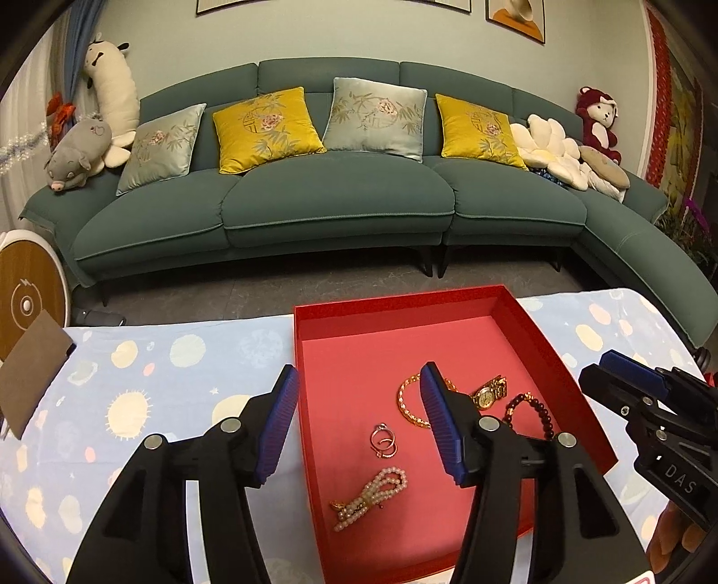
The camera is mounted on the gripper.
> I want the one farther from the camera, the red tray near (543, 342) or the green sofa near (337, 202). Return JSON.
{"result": "green sofa"}
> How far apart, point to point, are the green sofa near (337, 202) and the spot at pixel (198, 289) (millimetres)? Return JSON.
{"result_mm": 660}
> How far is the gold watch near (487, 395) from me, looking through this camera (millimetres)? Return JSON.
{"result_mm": 230}
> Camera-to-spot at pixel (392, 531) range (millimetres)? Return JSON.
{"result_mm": 151}
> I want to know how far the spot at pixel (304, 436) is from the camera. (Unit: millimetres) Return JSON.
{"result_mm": 179}
